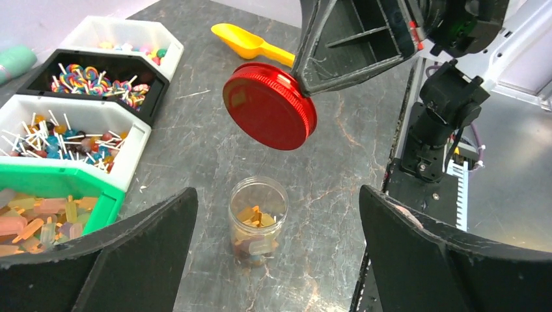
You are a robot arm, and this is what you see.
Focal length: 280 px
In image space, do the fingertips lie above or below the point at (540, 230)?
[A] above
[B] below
A

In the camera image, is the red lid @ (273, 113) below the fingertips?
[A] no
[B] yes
A

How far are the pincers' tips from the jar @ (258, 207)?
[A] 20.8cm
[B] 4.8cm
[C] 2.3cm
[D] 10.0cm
A

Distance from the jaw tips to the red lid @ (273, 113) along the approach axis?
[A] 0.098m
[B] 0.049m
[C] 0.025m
B

